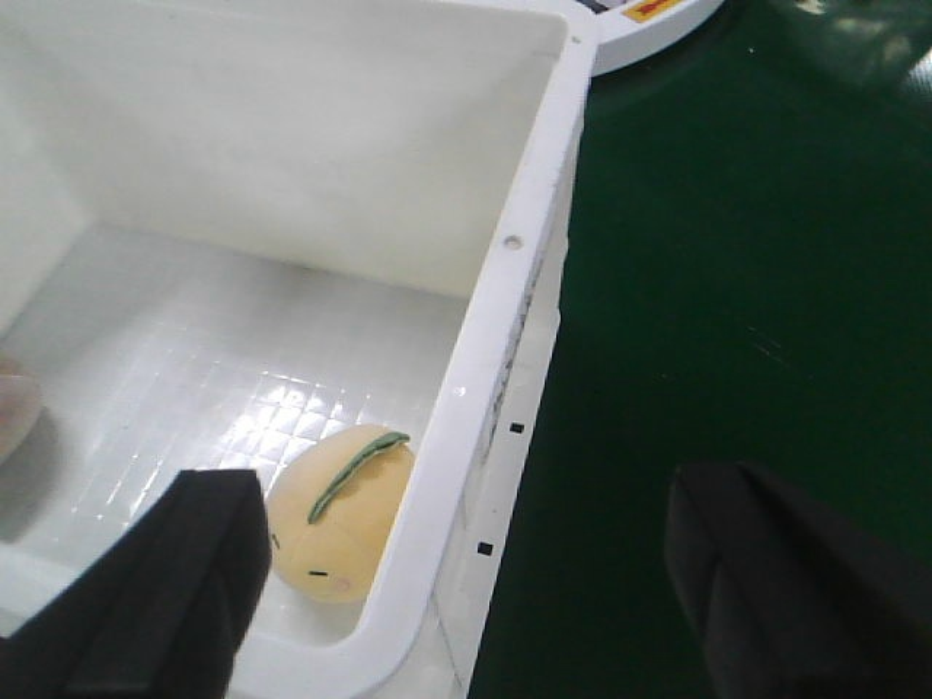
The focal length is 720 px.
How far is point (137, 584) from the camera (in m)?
0.08
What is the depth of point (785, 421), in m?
0.40
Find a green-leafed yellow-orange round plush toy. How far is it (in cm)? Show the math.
Position in the image: (342, 510)
Endpoints: (301, 592), (361, 425)
Size in pixels = sqrt((361 - 301)^2 + (592 - 425)^2) = 177 px
True size: about 8.3 cm
Depth = focal length * true size / size in pixels = 720 * 8.3 / 177 = 33.8 cm
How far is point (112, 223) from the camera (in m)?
0.50
